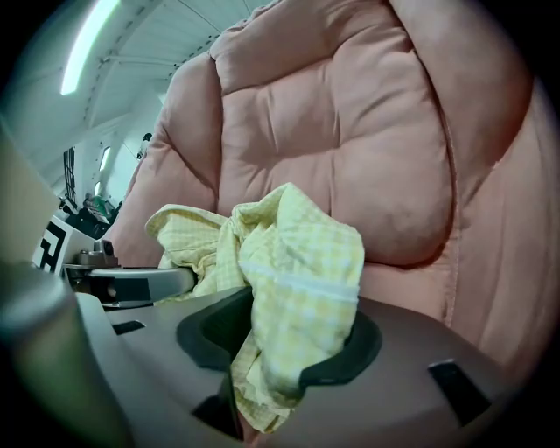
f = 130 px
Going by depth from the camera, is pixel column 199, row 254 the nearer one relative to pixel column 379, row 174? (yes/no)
No.
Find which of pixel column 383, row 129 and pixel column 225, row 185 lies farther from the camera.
Pixel column 225, row 185.
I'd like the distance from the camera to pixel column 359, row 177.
~11.5 cm.
